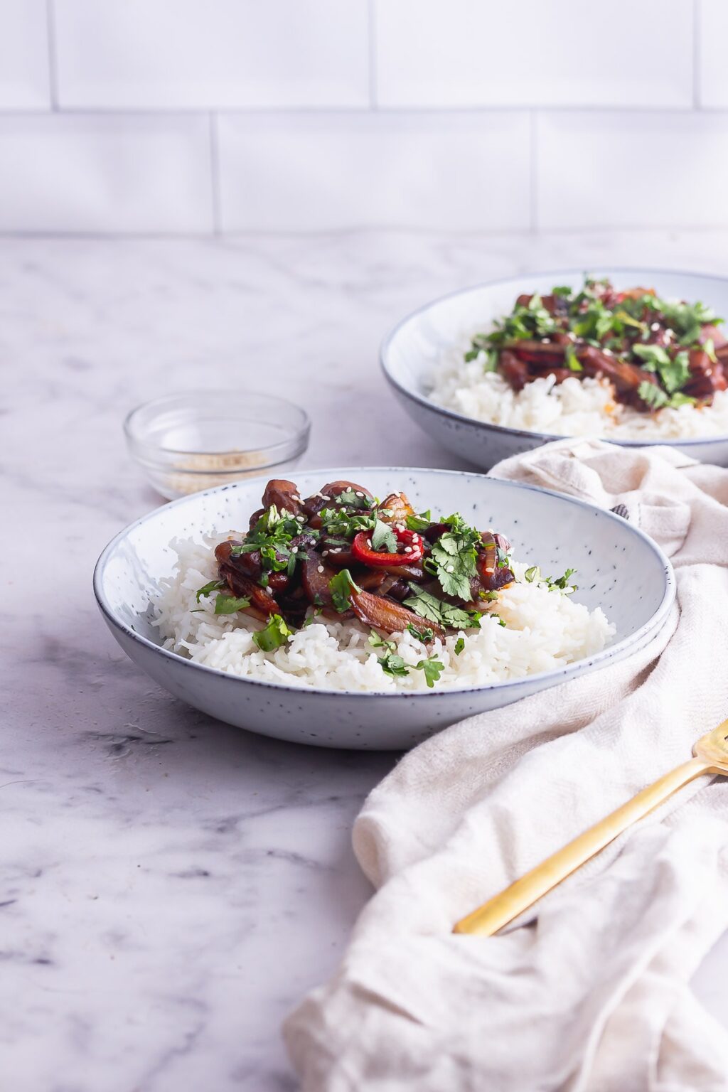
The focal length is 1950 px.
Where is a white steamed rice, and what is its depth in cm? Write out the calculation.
Pixel: (352, 652)
Endpoints: (155, 623), (603, 645)
Apparent size = sqrt((603 - 155)^2 + (645 - 623)^2) = 449 px
Physical size: about 16.9 cm
Depth = focal length * physical size / apparent size = 1950 * 16.9 / 449 = 73.4 cm
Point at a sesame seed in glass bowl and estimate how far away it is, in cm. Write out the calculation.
Pixel: (213, 439)
Endpoints: (128, 446), (309, 428)
Apparent size = sqrt((309 - 128)^2 + (446 - 428)^2) = 182 px
Physical size: about 9.6 cm
Depth = focal length * physical size / apparent size = 1950 * 9.6 / 182 = 102.9 cm
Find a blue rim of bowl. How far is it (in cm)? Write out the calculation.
Pixel: (407, 694)
Endpoints: (97, 589), (674, 593)
Apparent size = sqrt((674 - 97)^2 + (593 - 589)^2) = 577 px
Physical size: about 21.6 cm
Depth = focal length * physical size / apparent size = 1950 * 21.6 / 577 = 73.0 cm
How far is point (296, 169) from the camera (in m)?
1.52
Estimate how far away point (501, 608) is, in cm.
75.5
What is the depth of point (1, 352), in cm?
119.3
